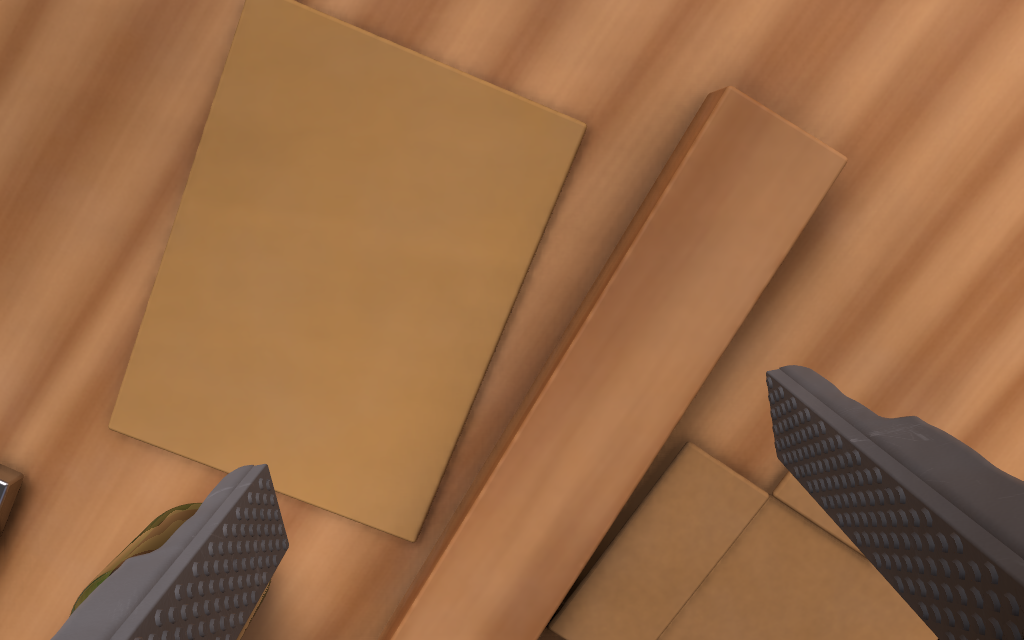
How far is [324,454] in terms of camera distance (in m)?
0.386

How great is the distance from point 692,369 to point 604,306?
0.048 meters

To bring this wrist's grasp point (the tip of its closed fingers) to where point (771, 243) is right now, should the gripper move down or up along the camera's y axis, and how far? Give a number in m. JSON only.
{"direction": "up", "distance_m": 0.069}

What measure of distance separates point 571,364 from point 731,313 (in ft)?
0.237

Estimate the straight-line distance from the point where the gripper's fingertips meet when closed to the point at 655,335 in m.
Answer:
0.153

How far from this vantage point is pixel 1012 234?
370mm

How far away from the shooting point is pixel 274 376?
37.8cm

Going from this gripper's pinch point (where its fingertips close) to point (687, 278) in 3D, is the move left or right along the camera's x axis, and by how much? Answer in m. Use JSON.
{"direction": "right", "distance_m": 0.072}

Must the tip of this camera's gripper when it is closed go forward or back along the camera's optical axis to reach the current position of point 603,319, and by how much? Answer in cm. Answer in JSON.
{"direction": "forward", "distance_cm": 13.7}

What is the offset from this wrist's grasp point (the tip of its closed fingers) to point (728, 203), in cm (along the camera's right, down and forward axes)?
(8.8, -8.5, 12.7)

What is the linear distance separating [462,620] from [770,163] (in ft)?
0.808

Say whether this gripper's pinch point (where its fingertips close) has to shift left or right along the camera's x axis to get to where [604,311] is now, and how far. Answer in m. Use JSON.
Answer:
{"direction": "right", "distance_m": 0.037}

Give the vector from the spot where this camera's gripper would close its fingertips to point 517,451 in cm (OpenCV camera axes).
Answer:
(0.0, 2.2, 14.8)

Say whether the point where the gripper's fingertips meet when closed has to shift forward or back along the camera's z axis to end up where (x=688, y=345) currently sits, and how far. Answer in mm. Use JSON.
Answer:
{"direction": "forward", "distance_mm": 139}

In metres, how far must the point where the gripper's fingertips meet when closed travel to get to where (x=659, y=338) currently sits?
0.154

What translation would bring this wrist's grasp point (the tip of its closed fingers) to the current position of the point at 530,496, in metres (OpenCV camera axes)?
(0.006, 0.043, 0.153)

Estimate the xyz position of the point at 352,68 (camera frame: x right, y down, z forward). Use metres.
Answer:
(-0.071, -0.111, 0.351)

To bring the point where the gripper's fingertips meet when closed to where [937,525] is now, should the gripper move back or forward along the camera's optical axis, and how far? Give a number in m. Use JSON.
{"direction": "back", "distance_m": 0.085}

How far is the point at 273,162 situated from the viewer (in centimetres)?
35.9

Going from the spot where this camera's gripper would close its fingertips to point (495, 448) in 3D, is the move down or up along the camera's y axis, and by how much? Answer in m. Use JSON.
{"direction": "down", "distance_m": 0.026}
